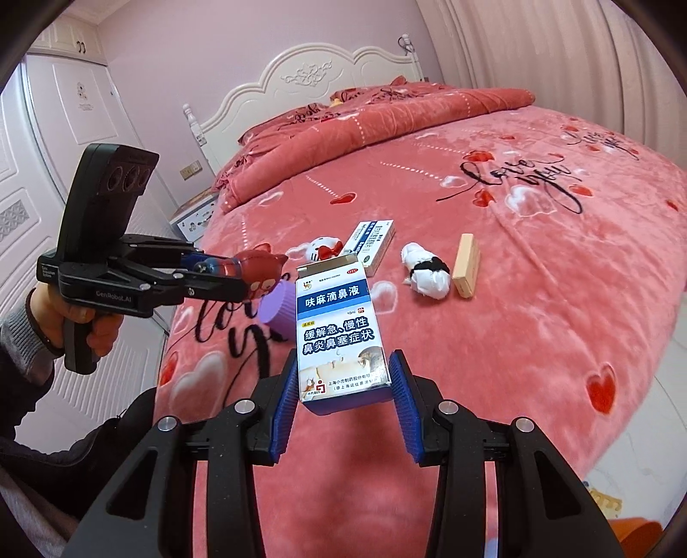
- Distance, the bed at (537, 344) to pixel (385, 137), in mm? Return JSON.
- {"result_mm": 882}
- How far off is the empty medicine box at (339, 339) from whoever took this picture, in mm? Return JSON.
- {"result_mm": 109}
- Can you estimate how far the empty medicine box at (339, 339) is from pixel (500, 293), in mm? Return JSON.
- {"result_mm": 217}
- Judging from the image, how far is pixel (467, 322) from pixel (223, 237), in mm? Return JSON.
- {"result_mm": 606}
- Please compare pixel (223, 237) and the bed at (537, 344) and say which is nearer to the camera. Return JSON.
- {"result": "bed at (537, 344)"}
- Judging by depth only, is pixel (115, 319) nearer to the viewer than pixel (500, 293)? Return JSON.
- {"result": true}
